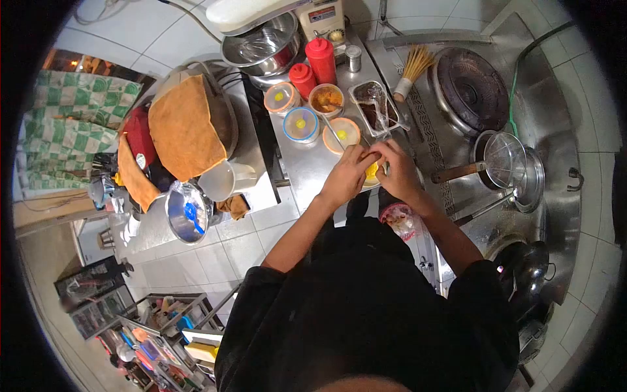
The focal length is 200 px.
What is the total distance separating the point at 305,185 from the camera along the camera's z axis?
63.1 cm

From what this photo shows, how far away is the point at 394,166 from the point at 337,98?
0.976 feet

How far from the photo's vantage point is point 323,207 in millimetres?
441

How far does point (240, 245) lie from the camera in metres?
1.53

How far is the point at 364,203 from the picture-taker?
4.482 feet

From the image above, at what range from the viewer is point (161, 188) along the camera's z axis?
581mm

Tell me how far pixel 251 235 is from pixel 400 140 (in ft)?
4.33

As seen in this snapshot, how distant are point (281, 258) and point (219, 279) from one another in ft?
5.22

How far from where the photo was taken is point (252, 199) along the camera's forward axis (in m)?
0.65

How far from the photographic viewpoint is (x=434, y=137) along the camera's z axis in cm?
63.5

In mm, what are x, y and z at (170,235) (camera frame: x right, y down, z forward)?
(-688, 174, 717)

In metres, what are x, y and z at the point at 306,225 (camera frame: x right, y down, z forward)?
(-0.032, 0.060, 0.430)

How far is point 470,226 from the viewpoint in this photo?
652 mm

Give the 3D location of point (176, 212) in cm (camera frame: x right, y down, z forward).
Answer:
(-56.5, 5.9, 64.0)

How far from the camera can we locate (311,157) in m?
0.62

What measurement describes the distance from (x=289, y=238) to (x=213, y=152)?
301 mm
